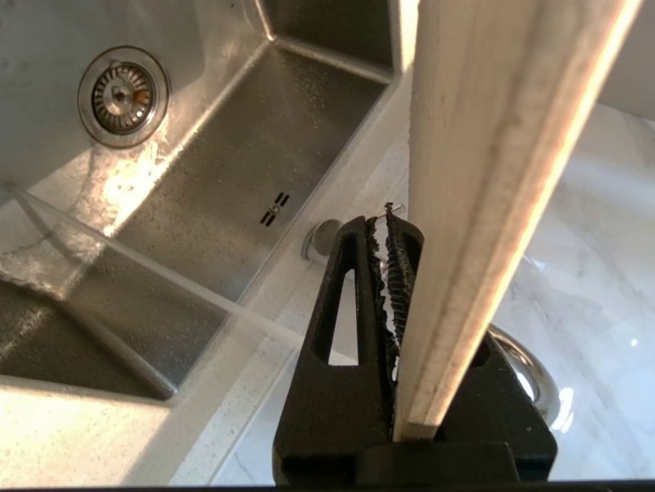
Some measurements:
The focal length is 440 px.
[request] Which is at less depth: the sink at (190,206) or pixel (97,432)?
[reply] Looks like pixel (97,432).
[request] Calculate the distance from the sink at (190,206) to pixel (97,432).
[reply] I get 29 centimetres.
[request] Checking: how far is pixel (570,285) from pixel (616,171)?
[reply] Looks like 19 centimetres.
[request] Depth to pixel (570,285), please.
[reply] Its depth is about 56 centimetres.
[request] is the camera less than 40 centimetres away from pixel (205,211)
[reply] No.
